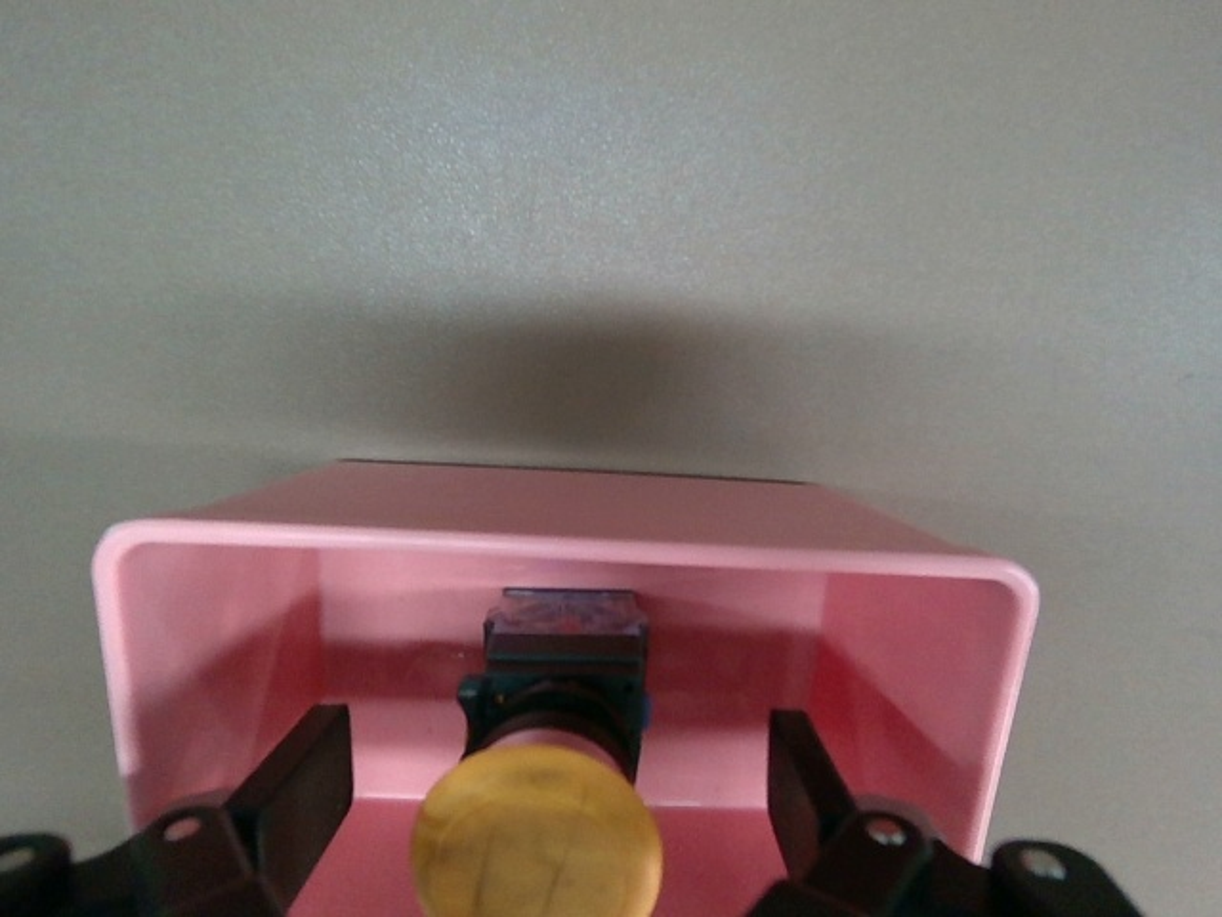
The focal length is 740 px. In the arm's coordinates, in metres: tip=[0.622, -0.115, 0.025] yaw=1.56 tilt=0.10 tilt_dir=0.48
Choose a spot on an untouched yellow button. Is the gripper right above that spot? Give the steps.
Untouched yellow button: pixel (539, 839)
Where the gripper would land: (567, 669)
Offset right in the picture ≈ -0.003 m
Offset up in the picture ≈ 0.015 m, ignoring height (the point only appears below the landing spot because of the viewpoint)
Picture right, in the arm's axes = (cos(yaw), sin(yaw)) = (cos(1.56), sin(1.56)) = (0.011, 1.000)
Picture up, in the arm's axes = (-sin(yaw), cos(yaw)) = (-1.000, 0.011)
Move = offset right * picture right + offset up * picture up = -0.003 * (0.011, 1.000) + 0.015 * (-1.000, 0.011) = (-0.015, -0.003) m
Goal = tip + move = (0.622, -0.115) + (-0.015, -0.003) = (0.607, -0.118) m
Distance to move = sqrt((-0.015)^2 + (-0.003)^2) = 0.015 m
Lined up (within 0.02 m)? 0.015 < 0.02, so yes
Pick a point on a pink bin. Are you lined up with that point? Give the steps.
Pink bin: pixel (934, 650)
Where the gripper would land: (567, 669)
Offset right in the picture ≈ 0.072 m
Offset up in the picture ≈ 0.026 m
Picture right, in the arm's axes = (cos(yaw), sin(yaw)) = (cos(1.56), sin(1.56)) = (0.011, 1.000)
Picture up, in the arm's axes = (-sin(yaw), cos(yaw)) = (-1.000, 0.011)
Move = offset right * picture right + offset up * picture up = 0.072 * (0.011, 1.000) + 0.026 * (-1.000, 0.011) = (-0.025, 0.072) m
Goal = tip + move = (0.622, -0.115) + (-0.025, 0.072) = (0.597, -0.043) m
Distance to move = sqrt((-0.025)^2 + 0.072^2) = 0.076 m
Lined up (within 0.02 m)? 0.076 >= 0.02, so no
